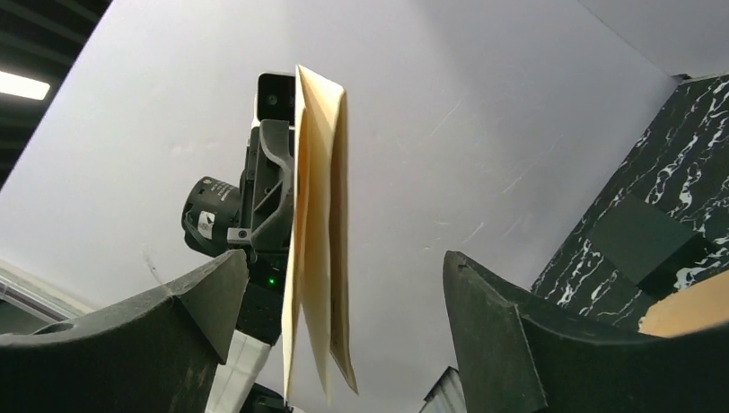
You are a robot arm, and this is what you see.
Operator: Which object has the greater depth, the spot at pixel (74, 247) or the spot at pixel (114, 340)?
Robot: The spot at pixel (74, 247) sits farther back.
Operator: Work out how far the spot at pixel (42, 36) is from the camera's viewpoint.
Robot: Approximately 2149 mm.
Operator: How far does the camera sit from the spot at pixel (122, 117)?
Robot: It's about 716 mm away.
Operator: The spot at pixel (596, 42): more than 1500 mm from the lens or not? (yes/no)
Robot: no
